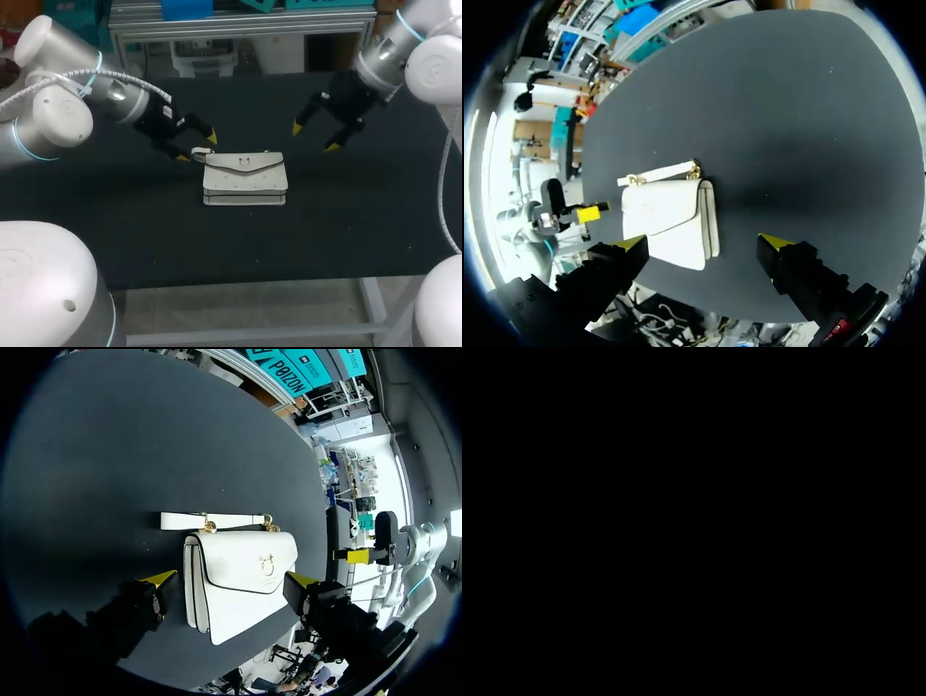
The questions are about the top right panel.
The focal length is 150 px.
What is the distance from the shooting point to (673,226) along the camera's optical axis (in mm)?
218

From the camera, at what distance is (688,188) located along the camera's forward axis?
8.17 inches

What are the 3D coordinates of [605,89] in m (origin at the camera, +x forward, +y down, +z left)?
(2.079, -1.713, 1.848)

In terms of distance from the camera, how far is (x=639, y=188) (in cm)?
26.8

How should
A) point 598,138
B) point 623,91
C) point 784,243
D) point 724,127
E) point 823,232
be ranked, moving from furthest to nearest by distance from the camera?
point 598,138, point 623,91, point 724,127, point 823,232, point 784,243

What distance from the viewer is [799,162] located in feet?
0.59

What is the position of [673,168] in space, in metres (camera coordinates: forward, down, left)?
(0.284, -0.021, 0.056)

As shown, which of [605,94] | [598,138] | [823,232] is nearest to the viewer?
[823,232]

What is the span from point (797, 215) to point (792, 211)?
0.034 ft

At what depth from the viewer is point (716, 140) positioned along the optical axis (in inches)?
9.55

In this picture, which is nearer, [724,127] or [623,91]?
[724,127]

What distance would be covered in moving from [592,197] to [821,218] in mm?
728

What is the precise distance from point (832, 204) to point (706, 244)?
0.637 ft

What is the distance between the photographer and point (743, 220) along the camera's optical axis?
223mm

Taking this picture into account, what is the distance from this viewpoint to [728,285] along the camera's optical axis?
23.4 centimetres

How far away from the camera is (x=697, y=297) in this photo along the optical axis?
271 millimetres

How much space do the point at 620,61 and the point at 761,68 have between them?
835mm

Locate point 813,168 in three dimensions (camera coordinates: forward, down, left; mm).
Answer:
(170, -15, -152)

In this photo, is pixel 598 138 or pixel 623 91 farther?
pixel 598 138

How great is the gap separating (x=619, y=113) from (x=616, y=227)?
358 mm

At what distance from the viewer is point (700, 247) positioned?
0.651 ft

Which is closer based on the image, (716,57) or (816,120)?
(816,120)

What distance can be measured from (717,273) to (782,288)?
216 millimetres
